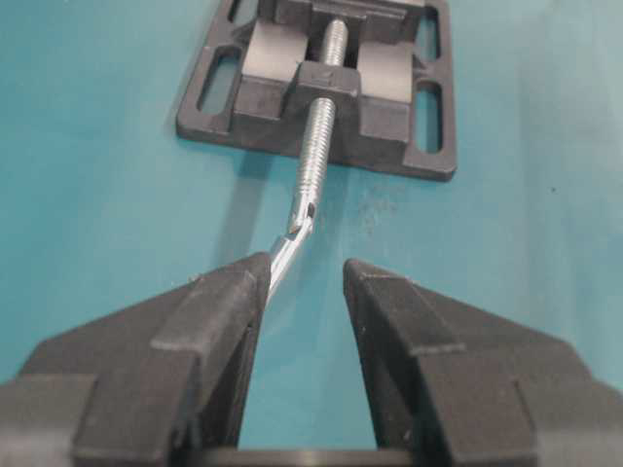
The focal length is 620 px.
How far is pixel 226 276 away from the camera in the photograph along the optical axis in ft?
0.412

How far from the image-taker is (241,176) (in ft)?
1.149

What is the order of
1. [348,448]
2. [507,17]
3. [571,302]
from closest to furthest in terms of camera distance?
[348,448]
[571,302]
[507,17]

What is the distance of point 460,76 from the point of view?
43.1 centimetres

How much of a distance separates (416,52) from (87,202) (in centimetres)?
23.0

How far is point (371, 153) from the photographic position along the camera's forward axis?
35.3 cm

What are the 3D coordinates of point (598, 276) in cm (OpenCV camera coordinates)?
(16.4, 2.6, 33.9)

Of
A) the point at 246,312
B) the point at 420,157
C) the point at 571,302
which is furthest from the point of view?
the point at 420,157

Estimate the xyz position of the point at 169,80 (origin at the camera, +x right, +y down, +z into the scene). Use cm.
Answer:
(-8.2, -9.4, 39.1)

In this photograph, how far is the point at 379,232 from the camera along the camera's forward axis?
33.8 centimetres

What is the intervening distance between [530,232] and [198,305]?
0.291 meters

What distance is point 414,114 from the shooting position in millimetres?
392

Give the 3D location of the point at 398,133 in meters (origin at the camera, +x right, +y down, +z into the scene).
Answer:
(0.055, -0.054, 0.347)

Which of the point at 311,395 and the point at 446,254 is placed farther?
the point at 446,254

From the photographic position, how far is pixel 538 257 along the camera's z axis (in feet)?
1.122

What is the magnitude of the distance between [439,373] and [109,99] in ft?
1.072

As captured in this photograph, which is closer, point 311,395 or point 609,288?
point 311,395

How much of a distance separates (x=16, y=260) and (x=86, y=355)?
241mm

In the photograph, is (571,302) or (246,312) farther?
(571,302)

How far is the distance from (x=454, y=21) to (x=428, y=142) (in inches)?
5.53

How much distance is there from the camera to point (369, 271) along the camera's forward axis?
15.0 cm

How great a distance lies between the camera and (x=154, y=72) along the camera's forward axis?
0.393 meters

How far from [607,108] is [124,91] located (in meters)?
0.327
